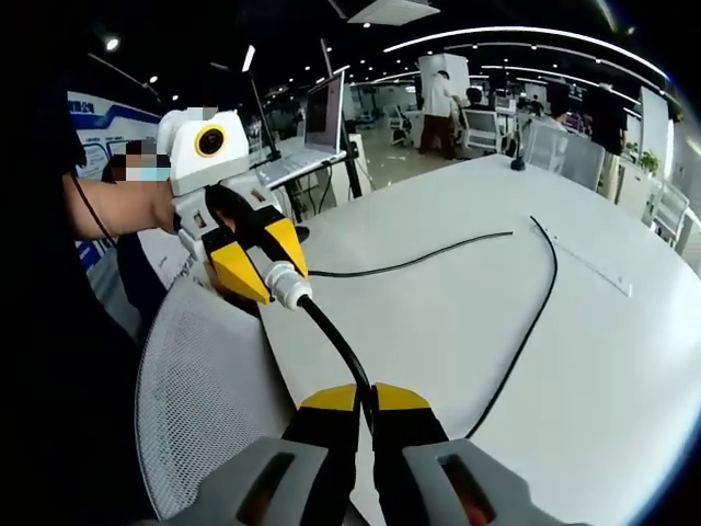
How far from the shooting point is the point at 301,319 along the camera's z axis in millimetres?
366

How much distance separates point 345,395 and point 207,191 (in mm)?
198

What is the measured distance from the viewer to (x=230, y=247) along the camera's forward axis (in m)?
0.135

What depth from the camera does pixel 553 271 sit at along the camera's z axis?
1.079 feet

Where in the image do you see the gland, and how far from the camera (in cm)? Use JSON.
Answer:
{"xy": [287, 287], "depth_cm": 12.5}

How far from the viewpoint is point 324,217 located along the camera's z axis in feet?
2.041

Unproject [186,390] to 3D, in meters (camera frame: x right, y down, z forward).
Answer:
(-0.193, 0.131, 0.181)

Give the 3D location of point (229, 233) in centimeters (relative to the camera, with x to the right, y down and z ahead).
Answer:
(-9.0, -2.7, 14.2)

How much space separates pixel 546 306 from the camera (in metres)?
0.283

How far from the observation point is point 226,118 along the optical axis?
13.5 centimetres

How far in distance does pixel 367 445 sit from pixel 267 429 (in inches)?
4.86

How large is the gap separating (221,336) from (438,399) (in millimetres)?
307

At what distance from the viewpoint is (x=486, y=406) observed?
0.210 meters

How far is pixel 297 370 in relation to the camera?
0.297 metres

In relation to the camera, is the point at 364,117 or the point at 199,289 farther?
the point at 364,117

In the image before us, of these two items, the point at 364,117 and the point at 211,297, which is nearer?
the point at 211,297

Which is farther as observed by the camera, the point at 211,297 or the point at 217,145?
the point at 211,297

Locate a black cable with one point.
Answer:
(330,334)

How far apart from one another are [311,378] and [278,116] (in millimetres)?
5858
